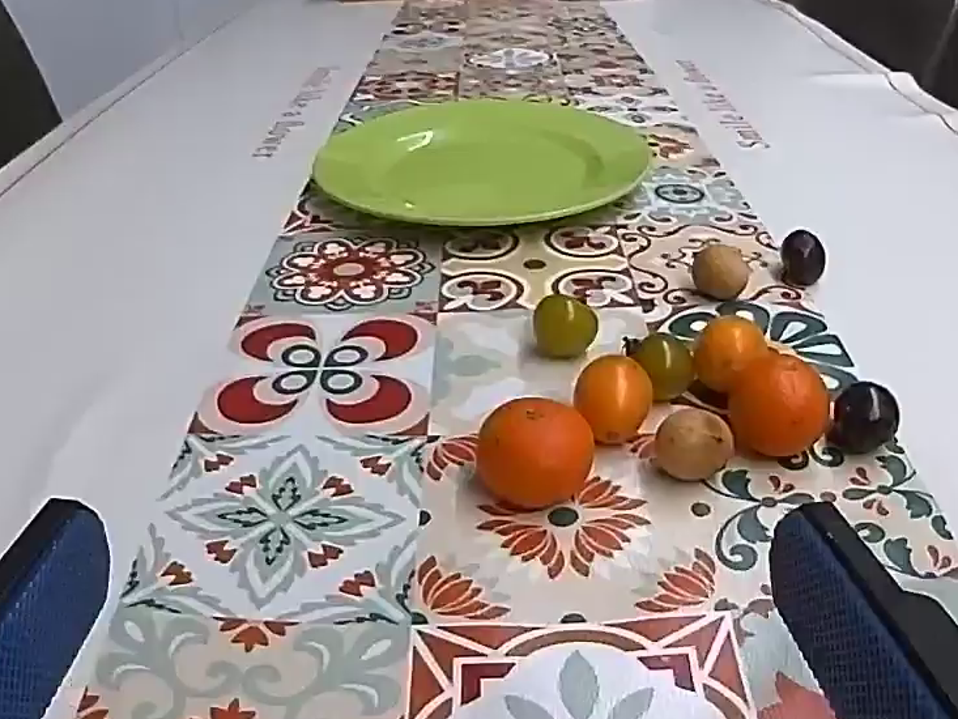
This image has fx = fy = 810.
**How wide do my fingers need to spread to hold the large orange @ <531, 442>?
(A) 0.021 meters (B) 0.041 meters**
(B) 0.041 meters

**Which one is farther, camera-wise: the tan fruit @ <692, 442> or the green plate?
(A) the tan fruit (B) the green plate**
(B) the green plate

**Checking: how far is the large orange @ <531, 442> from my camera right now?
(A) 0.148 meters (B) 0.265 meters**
(B) 0.265 meters

